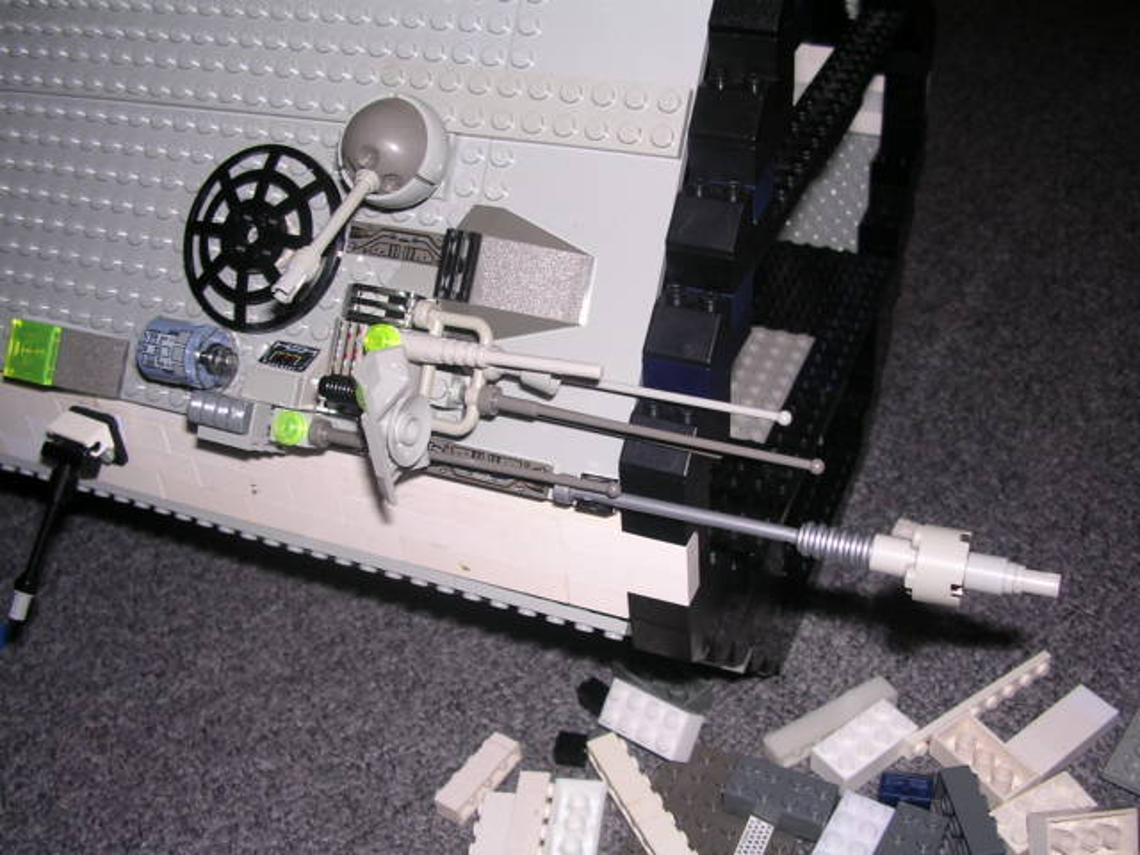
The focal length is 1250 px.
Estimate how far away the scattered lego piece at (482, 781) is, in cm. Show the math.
Edge pixels: (513, 739), (443, 816)
Real size ≈ 3.5 cm
Apparent size = √((513 - 443)² + (816 - 739)²) = 104 px
Distance from the camera = focal length · real size / apparent size = 1250 · 3.5 / 104 = 42.1 cm
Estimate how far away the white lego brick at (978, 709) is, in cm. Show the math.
Edge pixels: (908, 750), (1051, 658)
Real size ≈ 5.7 cm
Apparent size = √((1051 - 908)² + (750 - 658)²) = 170 px
Distance from the camera = focal length · real size / apparent size = 1250 · 5.7 / 170 = 41.9 cm
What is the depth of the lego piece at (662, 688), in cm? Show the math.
Edge pixels: (613, 672), (714, 701)
Real size ≈ 3.7 cm
Apparent size = √((714 - 613)² + (701 - 672)²) = 105 px
Distance from the camera = focal length · real size / apparent size = 1250 · 3.7 / 105 = 44.0 cm
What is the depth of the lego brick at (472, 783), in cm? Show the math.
Edge pixels: (513, 739), (443, 816)
Real size ≈ 3.5 cm
Apparent size = √((513 - 443)² + (816 - 739)²) = 104 px
Distance from the camera = focal length · real size / apparent size = 1250 · 3.5 / 104 = 42.1 cm
